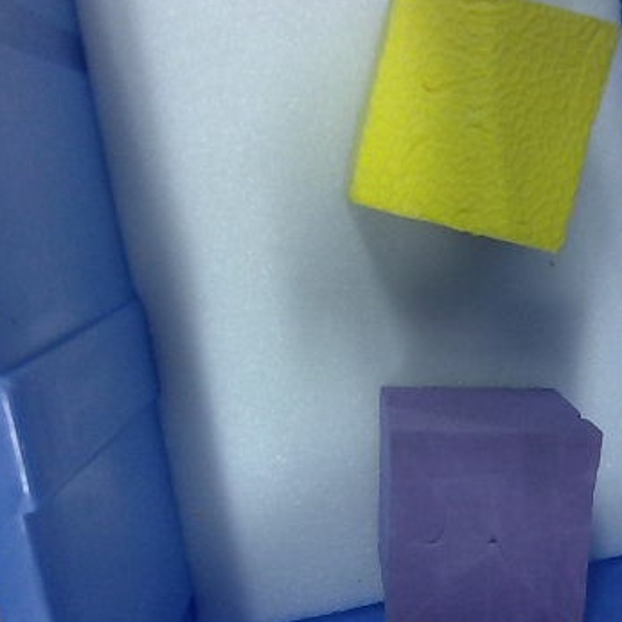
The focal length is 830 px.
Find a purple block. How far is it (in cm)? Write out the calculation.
Position in the image: (488, 504)
Opposite edges: (380, 508), (592, 508)
Apparent size = 592 − 380 = 212 px
Physical size ≈ 6.0 cm
Depth = focal length × physical size / apparent size = 830 × 6.0 / 212 = 23.5 cm
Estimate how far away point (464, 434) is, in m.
0.229
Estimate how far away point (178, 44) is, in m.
0.255
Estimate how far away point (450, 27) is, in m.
0.207
